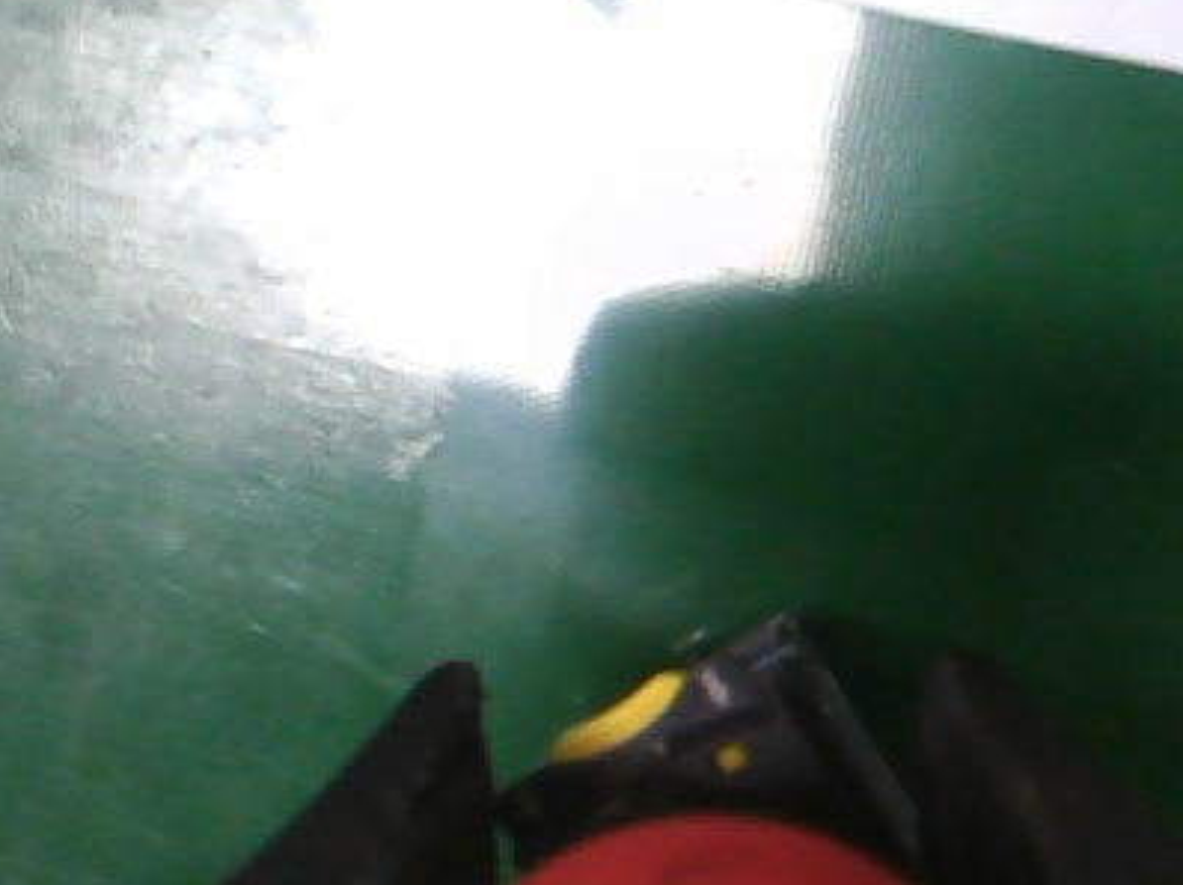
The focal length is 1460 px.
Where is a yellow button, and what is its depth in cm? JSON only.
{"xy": [601, 735], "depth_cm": 11.4}
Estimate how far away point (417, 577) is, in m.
0.159
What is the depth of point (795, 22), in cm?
15.8
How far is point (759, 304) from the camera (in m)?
0.158
